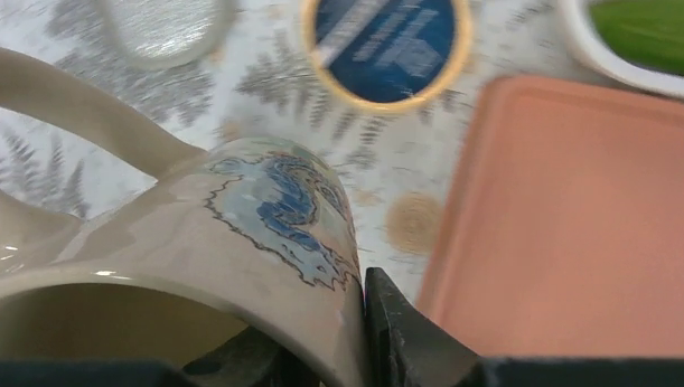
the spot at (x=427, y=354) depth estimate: 0.080 meters
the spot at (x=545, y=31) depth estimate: 0.344 meters
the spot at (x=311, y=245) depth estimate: 0.110 meters
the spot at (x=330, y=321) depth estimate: 0.091 meters
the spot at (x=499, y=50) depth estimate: 0.346 meters
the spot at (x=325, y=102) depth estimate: 0.354 meters
